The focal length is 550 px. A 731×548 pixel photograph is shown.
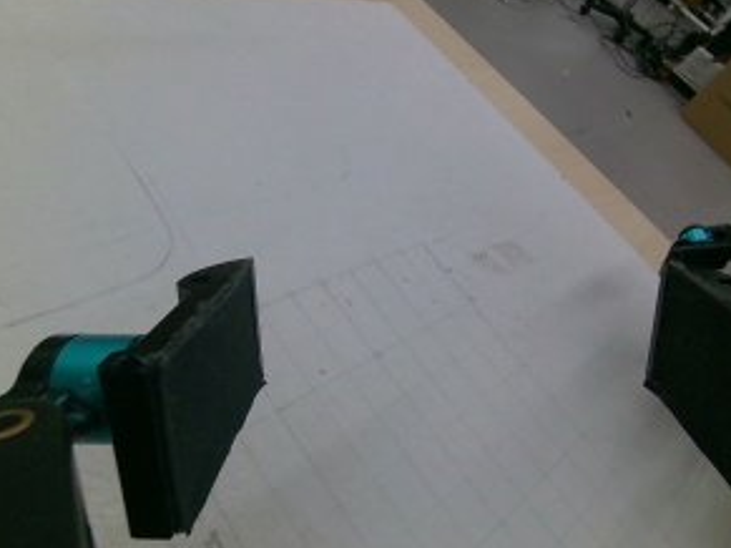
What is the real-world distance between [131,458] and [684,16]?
4196 millimetres

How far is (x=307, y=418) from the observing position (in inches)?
9.35

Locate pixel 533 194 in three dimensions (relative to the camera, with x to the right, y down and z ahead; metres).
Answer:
(0.137, -0.064, 0.433)

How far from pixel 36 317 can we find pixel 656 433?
1.083 ft

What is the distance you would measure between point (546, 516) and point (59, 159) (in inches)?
11.43

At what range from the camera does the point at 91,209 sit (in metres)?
0.260

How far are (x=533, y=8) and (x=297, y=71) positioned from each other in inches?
116.71

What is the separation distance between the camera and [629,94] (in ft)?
8.730

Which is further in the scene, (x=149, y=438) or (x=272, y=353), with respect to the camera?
(x=272, y=353)

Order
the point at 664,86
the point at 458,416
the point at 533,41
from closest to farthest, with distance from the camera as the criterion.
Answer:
the point at 458,416
the point at 533,41
the point at 664,86

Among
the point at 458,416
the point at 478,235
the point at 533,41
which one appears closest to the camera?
the point at 458,416

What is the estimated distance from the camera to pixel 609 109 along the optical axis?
2.404m

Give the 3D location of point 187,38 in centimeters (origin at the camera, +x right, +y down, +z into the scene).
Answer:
(-12.1, -16.0, 37.4)

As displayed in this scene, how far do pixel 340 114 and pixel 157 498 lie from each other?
35.4 centimetres

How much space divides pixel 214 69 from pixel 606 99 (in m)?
2.537

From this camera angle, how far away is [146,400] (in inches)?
2.59

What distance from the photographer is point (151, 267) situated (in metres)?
0.254

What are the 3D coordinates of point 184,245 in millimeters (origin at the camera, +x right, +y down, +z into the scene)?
(-87, -14, 268)

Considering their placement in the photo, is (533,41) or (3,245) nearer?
(3,245)

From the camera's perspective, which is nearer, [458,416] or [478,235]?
[458,416]

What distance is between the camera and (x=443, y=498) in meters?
0.239

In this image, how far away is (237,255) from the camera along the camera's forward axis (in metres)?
0.277

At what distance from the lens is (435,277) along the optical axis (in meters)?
0.327
